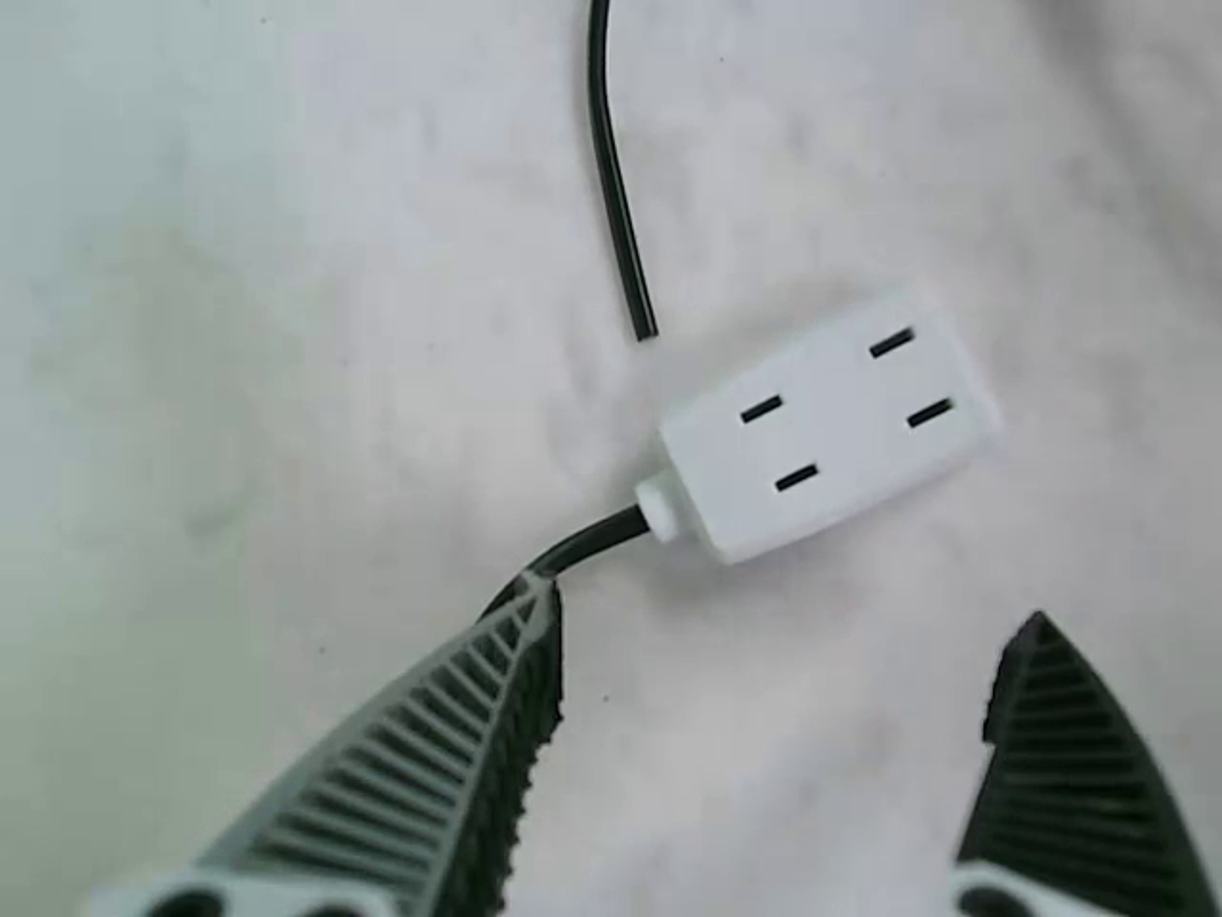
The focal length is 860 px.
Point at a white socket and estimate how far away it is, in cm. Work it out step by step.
Pixel: (820, 430)
Endpoints: (684, 496), (964, 356)
Size in pixels = sqrt((964 - 684)**2 + (496 - 356)**2) = 313 px
Actual size ~ 4.6 cm
Depth = focal length * actual size / size in pixels = 860 * 4.6 / 313 = 12.6 cm
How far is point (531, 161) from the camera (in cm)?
15.9
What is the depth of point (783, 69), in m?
0.15
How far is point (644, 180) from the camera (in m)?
0.15
